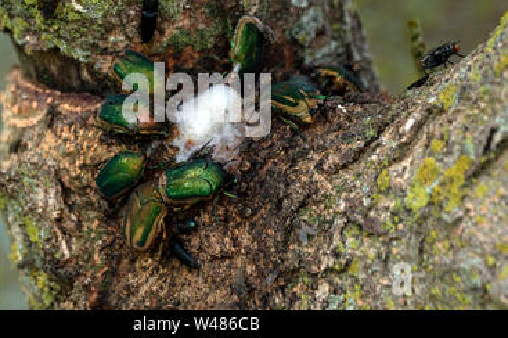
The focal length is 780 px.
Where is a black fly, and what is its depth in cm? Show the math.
Location: (439, 56)
Edges: (421, 65), (458, 47)
Size in pixels = √((458 - 421)² + (65 - 47)²) = 41 px
Physical size ≈ 1.2 cm
Depth = focal length × physical size / size in pixels = 780 × 1.2 / 41 = 22.8 cm
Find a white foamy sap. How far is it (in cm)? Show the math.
Location: (211, 123)
Edges: (182, 159), (236, 92)
Size in pixels = √((236 - 182)² + (159 - 92)²) = 86 px
Physical size ≈ 2.5 cm
Depth = focal length × physical size / size in pixels = 780 × 2.5 / 86 = 22.7 cm
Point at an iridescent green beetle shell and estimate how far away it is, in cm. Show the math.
Location: (193, 182)
Edges: (159, 191), (229, 173)
Size in pixels = √((229 - 159)² + (191 - 173)²) = 72 px
Physical size ≈ 1.9 cm
Depth = focal length × physical size / size in pixels = 780 × 1.9 / 72 = 20.6 cm
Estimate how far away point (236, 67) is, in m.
0.229
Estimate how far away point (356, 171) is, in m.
0.197
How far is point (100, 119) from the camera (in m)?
0.224
